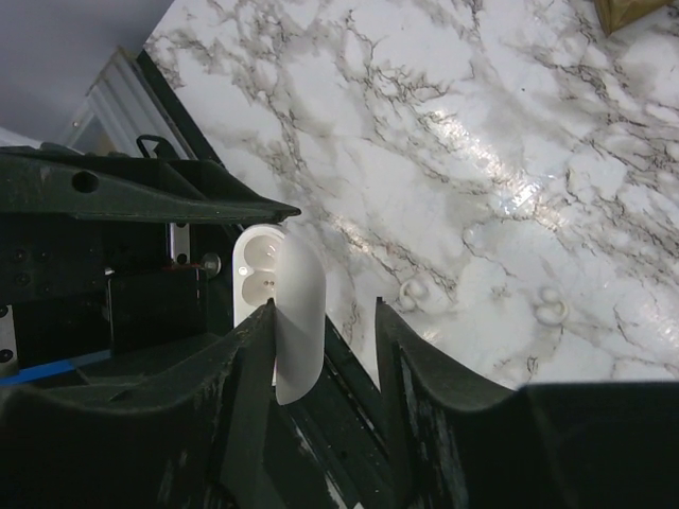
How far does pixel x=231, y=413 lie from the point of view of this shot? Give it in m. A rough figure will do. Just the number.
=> 0.08
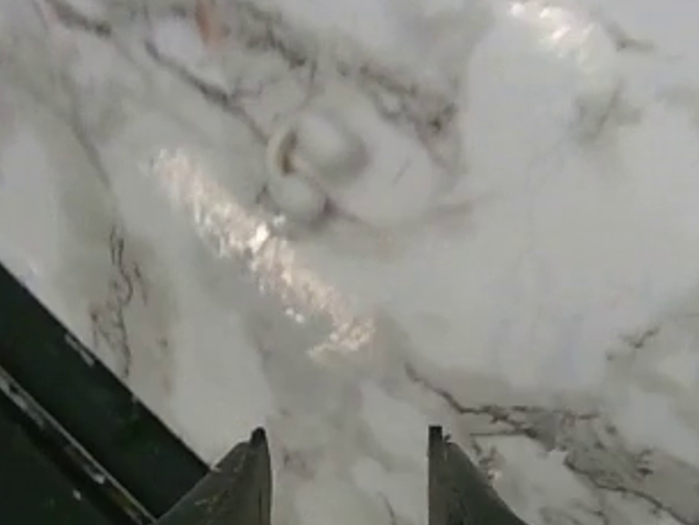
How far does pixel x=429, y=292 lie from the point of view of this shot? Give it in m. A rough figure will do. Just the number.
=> 0.24
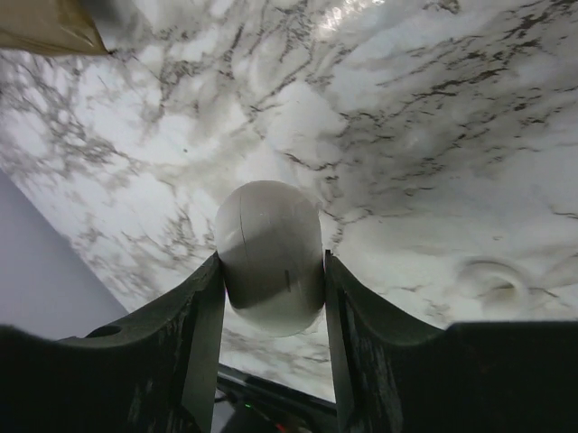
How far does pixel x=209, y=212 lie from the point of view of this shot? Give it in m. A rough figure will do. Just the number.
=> 0.25
